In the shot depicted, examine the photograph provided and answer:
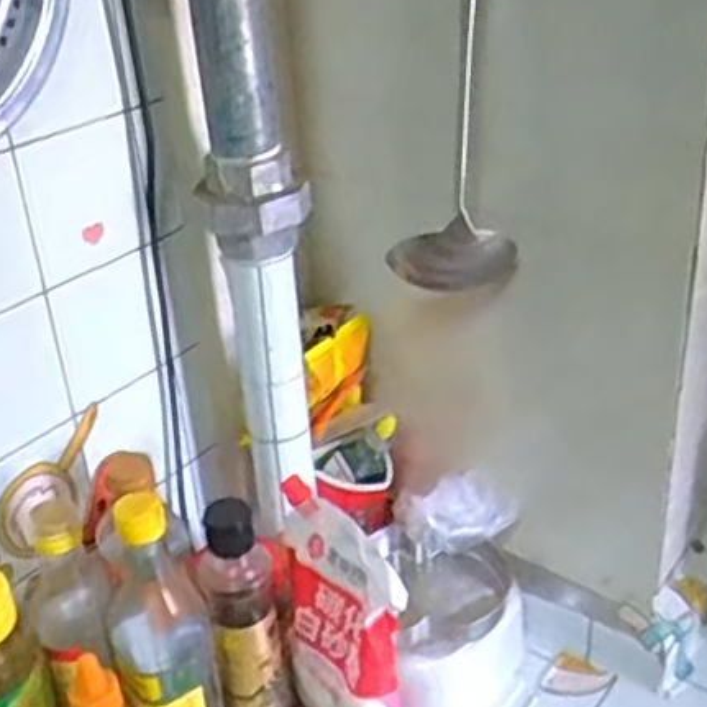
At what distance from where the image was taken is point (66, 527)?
0.640m

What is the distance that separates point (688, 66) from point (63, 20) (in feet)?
1.275

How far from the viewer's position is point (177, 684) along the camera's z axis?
65.6cm

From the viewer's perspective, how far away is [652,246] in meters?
0.662

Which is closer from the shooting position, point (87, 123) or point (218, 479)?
point (87, 123)

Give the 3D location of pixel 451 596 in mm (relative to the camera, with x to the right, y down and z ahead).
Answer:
(82, 201, 820)

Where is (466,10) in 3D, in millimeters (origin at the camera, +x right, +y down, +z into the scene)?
(73, -220, 633)

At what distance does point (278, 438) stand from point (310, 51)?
311mm

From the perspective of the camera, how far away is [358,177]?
0.822 metres

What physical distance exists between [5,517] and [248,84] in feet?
1.120

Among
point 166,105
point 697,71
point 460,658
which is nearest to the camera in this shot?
point 697,71

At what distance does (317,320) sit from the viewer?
883mm

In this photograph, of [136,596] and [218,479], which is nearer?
[136,596]

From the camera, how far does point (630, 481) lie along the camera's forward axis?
776 millimetres

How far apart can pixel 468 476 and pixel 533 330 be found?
0.508 ft

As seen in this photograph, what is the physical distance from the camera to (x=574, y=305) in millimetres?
741

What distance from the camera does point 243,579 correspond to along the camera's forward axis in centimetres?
68.0

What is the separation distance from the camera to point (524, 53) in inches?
26.51

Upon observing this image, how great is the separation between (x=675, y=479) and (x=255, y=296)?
33.7cm

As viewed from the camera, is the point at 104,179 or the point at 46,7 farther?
the point at 104,179

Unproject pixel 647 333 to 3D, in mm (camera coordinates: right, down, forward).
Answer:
(209, -14, 701)

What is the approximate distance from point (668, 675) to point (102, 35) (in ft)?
2.108

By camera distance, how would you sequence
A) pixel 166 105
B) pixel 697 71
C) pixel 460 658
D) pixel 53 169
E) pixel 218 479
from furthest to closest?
1. pixel 218 479
2. pixel 460 658
3. pixel 166 105
4. pixel 53 169
5. pixel 697 71
